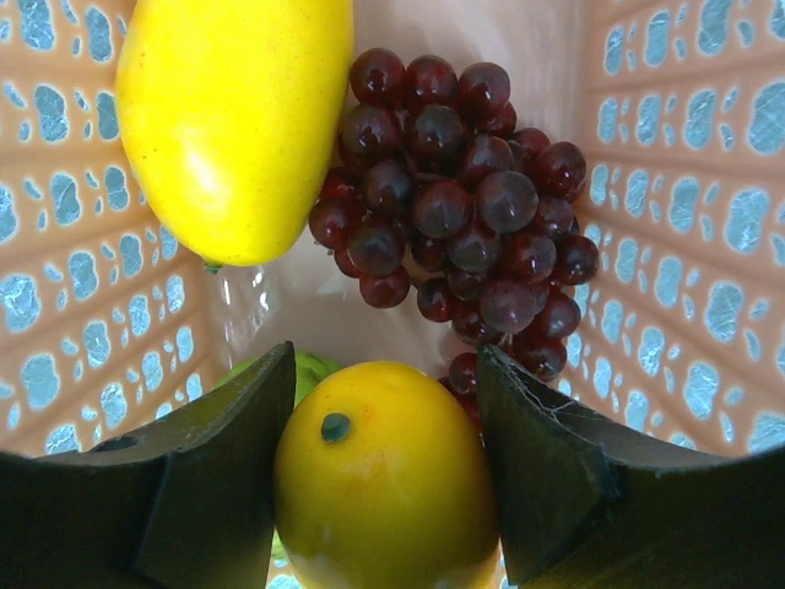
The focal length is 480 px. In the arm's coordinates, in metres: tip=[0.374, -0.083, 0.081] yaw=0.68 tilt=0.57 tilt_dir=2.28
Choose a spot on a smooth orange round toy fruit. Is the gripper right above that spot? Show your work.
Smooth orange round toy fruit: at (380, 480)
Going straight down, the gripper lands at: (386, 350)
Gap right in the picture ≈ 0.001 m
Gap up in the picture ≈ -0.002 m
Picture right, in the arm's axes = (cos(yaw), sin(yaw)) = (cos(0.68), sin(0.68)) = (0.778, 0.629)
Picture up, in the arm's axes = (-sin(yaw), cos(yaw)) = (-0.629, 0.778)
Move = gap right × picture right + gap up × picture up = 0.001 × (0.778, 0.629) + (-0.002) × (-0.629, 0.778) = (0.002, -0.001) m
Goal = tip + move = (0.374, -0.083) + (0.002, -0.001) = (0.376, -0.084) m
Distance to move = √(0.002² + (-0.001)²) = 0.002 m
Lined up (within 0.02 m)? 0.002 < 0.02, so yes
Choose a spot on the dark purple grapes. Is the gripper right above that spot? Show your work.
Dark purple grapes: at (466, 196)
Going straight down, the gripper lands at: (386, 350)
Gap right in the picture ≈ 0.024 m
Gap up in the picture ≈ 0.046 m
Picture right, in the arm's axes = (cos(yaw), sin(yaw)) = (cos(0.68), sin(0.68)) = (0.778, 0.629)
Picture up, in the arm's axes = (-sin(yaw), cos(yaw)) = (-0.629, 0.778)
Move = gap right × picture right + gap up × picture up = 0.024 × (0.778, 0.629) + 0.046 × (-0.629, 0.778) = (-0.010, 0.051) m
Goal = tip + move = (0.374, -0.083) + (-0.010, 0.051) = (0.364, -0.032) m
Distance to move = √((-0.010)² + 0.051²) = 0.052 m
Lined up (within 0.02 m)? 0.052 ≥ 0.02, so no
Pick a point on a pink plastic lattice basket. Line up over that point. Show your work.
Pink plastic lattice basket: at (686, 184)
Going straight down, the gripper lands at: (386, 350)
Gap right in the picture ≈ 0.082 m
Gap up in the picture ≈ 0.052 m
Picture right, in the arm's axes = (cos(yaw), sin(yaw)) = (cos(0.68), sin(0.68)) = (0.778, 0.629)
Picture up, in the arm's axes = (-sin(yaw), cos(yaw)) = (-0.629, 0.778)
Move = gap right × picture right + gap up × picture up = 0.082 × (0.778, 0.629) + 0.052 × (-0.629, 0.778) = (0.031, 0.092) m
Goal = tip + move = (0.374, -0.083) + (0.031, 0.092) = (0.405, 0.009) m
Distance to move = √(0.031² + 0.092²) = 0.097 m
Lined up already (within 0.02 m)? 0.097 ≥ 0.02, so no
